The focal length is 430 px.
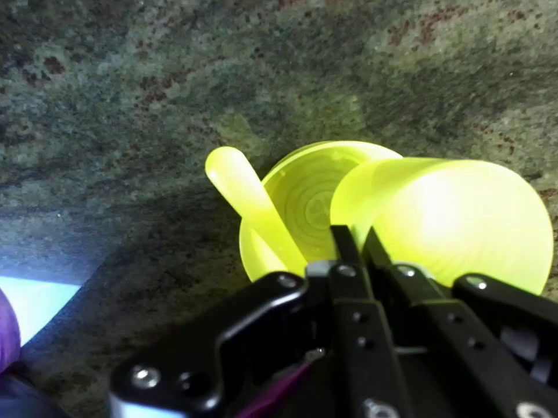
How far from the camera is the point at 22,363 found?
0.329 metres

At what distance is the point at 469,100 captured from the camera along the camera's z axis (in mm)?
277

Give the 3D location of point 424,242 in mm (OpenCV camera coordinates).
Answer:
(74, 17, 219)

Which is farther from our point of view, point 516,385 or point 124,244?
point 124,244

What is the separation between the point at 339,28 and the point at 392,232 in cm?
12.4

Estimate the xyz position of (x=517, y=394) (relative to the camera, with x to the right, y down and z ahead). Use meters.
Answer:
(0.040, 0.032, 0.073)

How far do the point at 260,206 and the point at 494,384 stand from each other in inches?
6.61

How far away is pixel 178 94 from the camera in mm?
259

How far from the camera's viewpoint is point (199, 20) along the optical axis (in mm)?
244

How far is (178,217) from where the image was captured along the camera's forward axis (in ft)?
0.957

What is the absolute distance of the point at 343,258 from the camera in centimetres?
13.9

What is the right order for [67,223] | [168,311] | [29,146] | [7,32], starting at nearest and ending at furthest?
[7,32]
[29,146]
[67,223]
[168,311]

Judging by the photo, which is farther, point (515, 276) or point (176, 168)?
point (176, 168)

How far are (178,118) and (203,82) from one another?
0.027 m

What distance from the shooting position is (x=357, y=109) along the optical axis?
272 millimetres

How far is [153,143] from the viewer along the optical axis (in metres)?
0.270

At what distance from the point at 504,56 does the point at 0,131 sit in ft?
1.030

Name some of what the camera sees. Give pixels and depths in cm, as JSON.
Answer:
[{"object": "yellow utensil", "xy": [251, 195], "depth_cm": 23.0}, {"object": "bowl", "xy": [313, 185], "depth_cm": 27.8}, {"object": "cup", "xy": [469, 215], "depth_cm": 19.3}]
